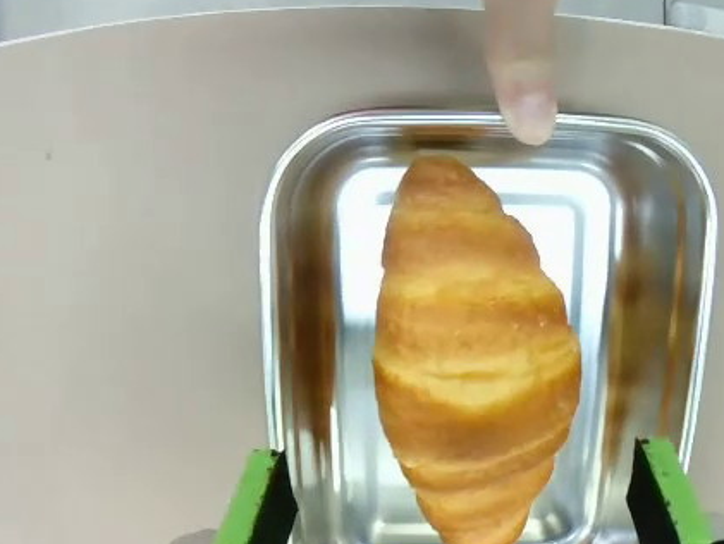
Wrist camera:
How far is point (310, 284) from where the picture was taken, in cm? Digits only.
20.9
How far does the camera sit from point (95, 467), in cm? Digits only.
24.2
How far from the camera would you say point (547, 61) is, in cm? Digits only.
14.1
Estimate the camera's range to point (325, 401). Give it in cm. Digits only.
22.3
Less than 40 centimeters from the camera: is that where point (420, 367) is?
yes
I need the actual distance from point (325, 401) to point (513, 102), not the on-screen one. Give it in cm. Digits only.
12.9
